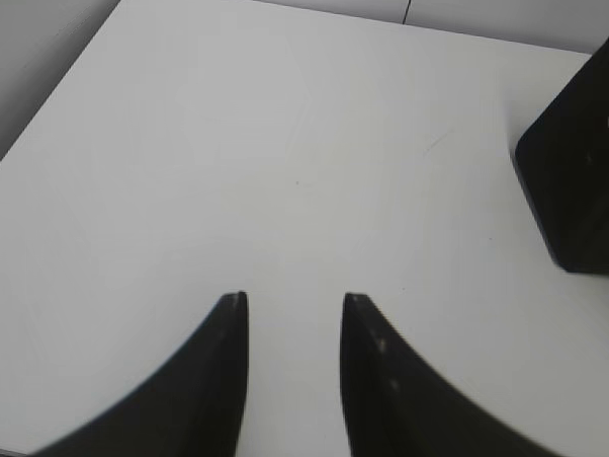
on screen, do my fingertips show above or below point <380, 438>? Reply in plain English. The fingertips appear above point <380, 438> in the picture.
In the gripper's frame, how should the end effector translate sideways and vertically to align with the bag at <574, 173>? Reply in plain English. Move the gripper 23.2 cm right and 5.7 cm down.
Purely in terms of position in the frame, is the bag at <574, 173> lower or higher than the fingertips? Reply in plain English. In the frame, the bag at <574, 173> appears higher than the fingertips.
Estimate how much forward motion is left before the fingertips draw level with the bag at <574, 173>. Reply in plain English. About 29.1 cm.
